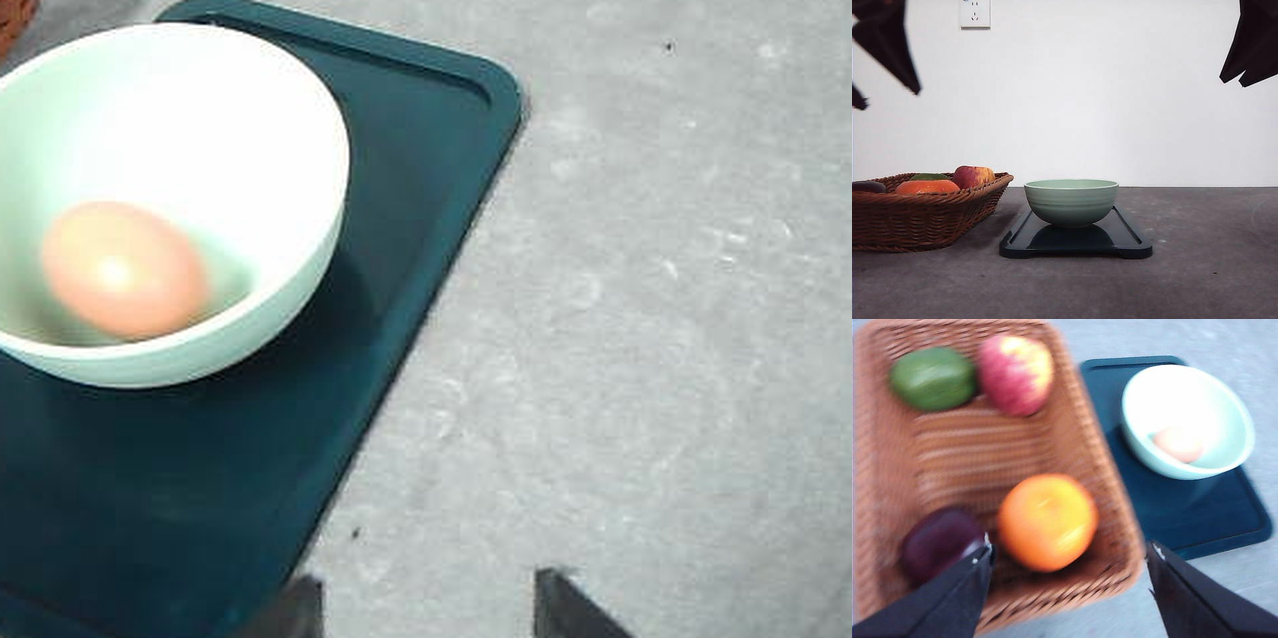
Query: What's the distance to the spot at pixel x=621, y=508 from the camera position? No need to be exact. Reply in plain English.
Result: In this image, the depth of the spot at pixel x=621, y=508 is roughly 314 mm.
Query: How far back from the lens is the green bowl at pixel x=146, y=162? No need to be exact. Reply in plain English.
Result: The camera is separated from the green bowl at pixel x=146, y=162 by 366 mm.
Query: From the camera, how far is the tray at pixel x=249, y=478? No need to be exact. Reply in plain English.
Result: The scene depth at the tray at pixel x=249, y=478 is 324 mm.
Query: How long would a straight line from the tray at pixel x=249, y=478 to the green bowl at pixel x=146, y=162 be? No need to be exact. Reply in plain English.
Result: Between the tray at pixel x=249, y=478 and the green bowl at pixel x=146, y=162, the distance is 123 mm.
